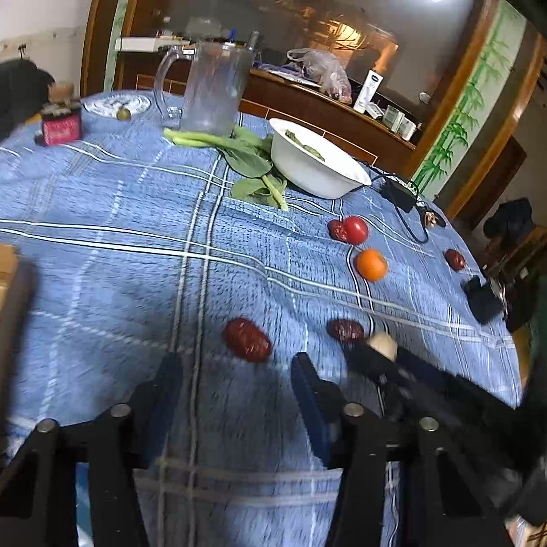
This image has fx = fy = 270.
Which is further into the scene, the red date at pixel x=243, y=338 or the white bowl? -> The white bowl.
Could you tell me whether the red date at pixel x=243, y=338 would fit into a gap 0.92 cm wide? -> No.
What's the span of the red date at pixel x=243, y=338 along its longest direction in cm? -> Roughly 3.1 cm.
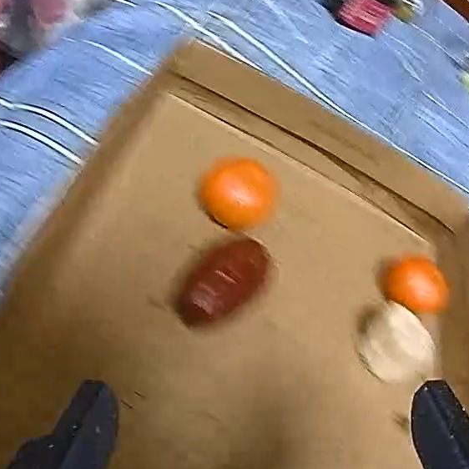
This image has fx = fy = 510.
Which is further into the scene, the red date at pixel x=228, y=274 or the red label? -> The red label.
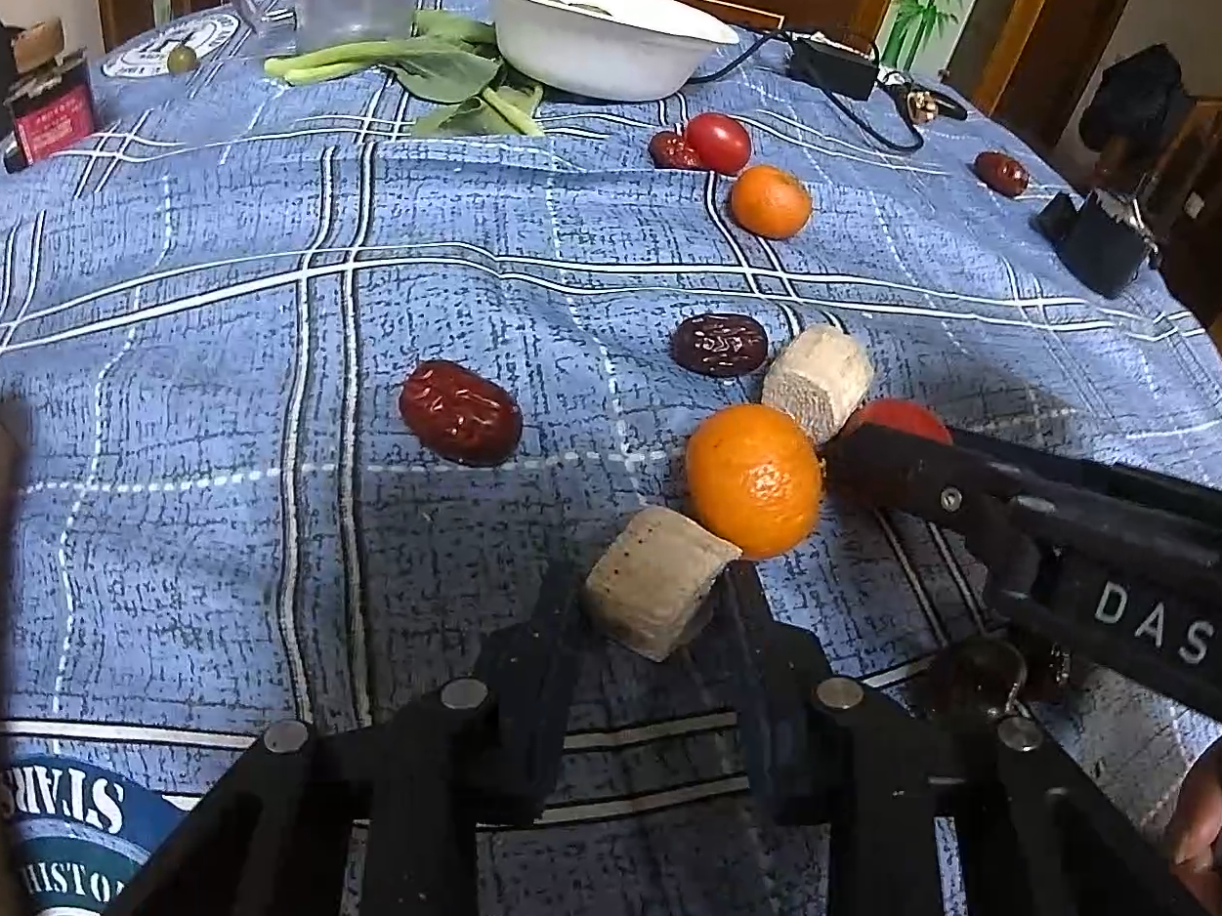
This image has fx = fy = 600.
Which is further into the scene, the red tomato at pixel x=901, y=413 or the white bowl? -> The white bowl.
